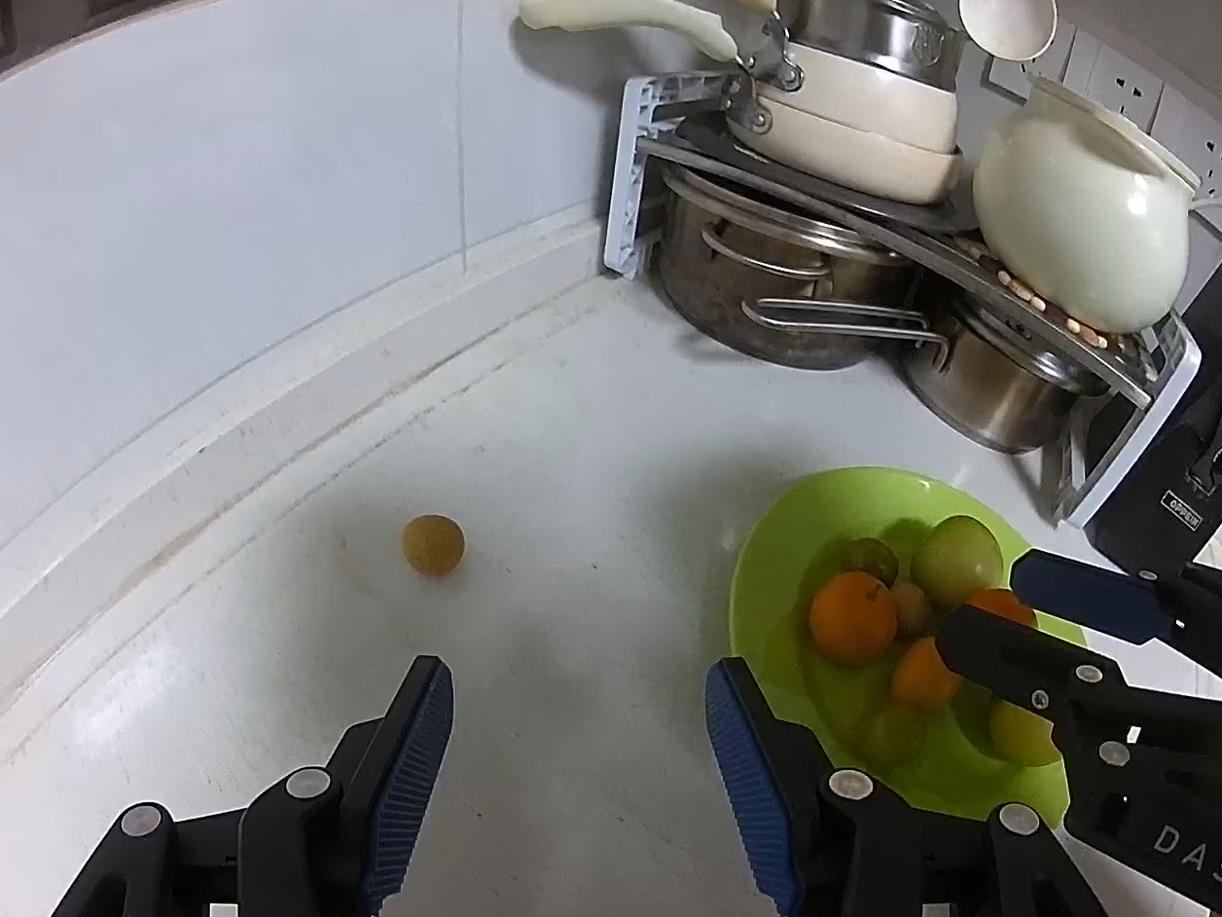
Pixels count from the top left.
<question>Would a person facing the camera see the small round brown fruit at (431, 539) to the left of the green fruit at (955, 562)?</question>
<answer>no</answer>
<question>With x increasing to the right across the image, is the x-coordinate of the small round brown fruit at (431, 539) less than that of the green fruit at (955, 562)?</question>
<answer>yes</answer>
